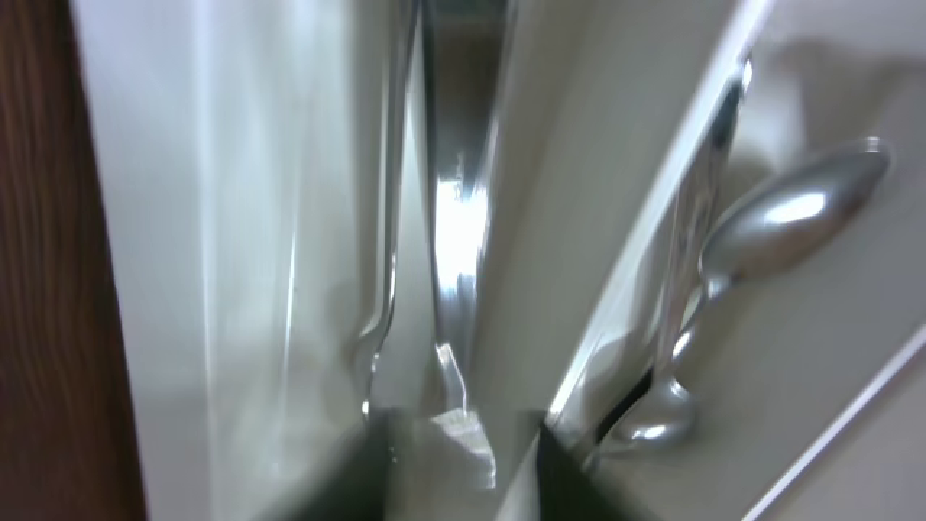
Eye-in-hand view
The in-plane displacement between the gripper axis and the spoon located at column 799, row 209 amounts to 11.5 cm right and 2.1 cm up.
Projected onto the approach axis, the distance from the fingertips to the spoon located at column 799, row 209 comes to 8.0 cm.
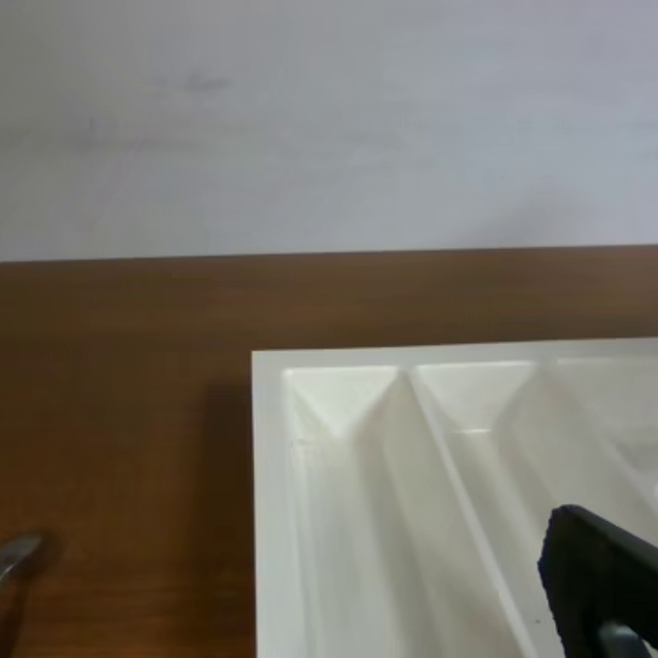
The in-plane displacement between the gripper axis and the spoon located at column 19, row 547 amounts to 12.4 cm left and 15.6 cm down.
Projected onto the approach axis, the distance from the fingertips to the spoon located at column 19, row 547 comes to 14.7 cm.
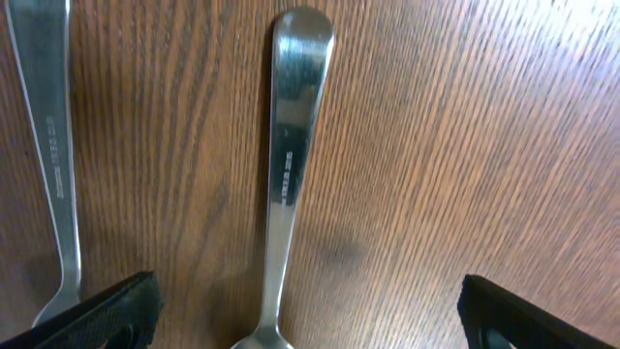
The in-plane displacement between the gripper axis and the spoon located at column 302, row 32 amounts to 0.2 cm left and 7.0 cm up.
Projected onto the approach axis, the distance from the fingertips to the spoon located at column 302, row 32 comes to 3.7 cm.
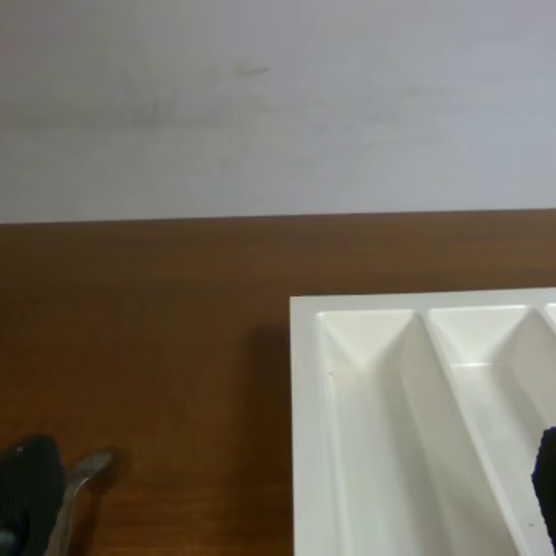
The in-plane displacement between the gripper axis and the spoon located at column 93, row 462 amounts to 12.4 cm left and 15.6 cm down.
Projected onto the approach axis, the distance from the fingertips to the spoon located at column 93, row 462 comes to 14.7 cm.
